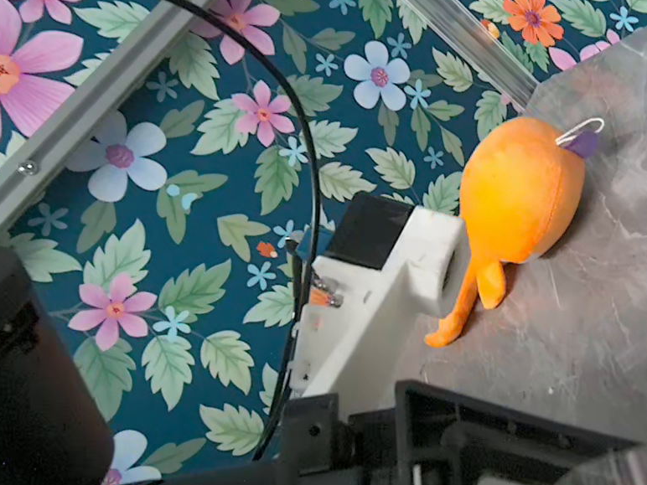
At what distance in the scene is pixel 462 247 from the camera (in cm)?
20.5

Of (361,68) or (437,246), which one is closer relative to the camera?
(437,246)

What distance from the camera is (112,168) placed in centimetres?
67.2

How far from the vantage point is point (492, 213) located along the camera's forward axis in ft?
1.450

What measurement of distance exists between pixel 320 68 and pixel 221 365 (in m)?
0.344

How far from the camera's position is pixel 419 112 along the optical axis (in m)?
0.769

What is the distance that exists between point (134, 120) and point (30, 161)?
3.91 inches

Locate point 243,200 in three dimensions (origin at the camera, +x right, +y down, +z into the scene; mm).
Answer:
(-80, -46, 704)

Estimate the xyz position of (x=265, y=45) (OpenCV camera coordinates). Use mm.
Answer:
(-60, -218, 717)

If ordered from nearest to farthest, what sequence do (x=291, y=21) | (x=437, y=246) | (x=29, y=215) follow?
(x=437, y=246) < (x=29, y=215) < (x=291, y=21)

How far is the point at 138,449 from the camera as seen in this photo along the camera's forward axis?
0.669 metres

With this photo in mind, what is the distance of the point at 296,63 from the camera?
0.728 meters

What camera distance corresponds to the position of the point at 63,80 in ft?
2.167

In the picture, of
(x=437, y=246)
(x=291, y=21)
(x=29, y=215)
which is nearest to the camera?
(x=437, y=246)

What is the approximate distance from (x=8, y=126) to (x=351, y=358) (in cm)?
55.2

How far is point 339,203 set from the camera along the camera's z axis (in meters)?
0.733

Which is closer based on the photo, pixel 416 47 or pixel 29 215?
pixel 29 215

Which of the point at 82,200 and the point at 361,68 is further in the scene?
the point at 361,68

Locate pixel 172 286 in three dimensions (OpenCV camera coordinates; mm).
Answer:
(-144, 42, 683)

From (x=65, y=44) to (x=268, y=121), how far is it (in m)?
0.193

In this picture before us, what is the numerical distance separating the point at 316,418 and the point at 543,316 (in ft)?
1.039

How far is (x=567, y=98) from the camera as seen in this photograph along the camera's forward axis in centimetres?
61.9

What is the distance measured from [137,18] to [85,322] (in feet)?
0.960
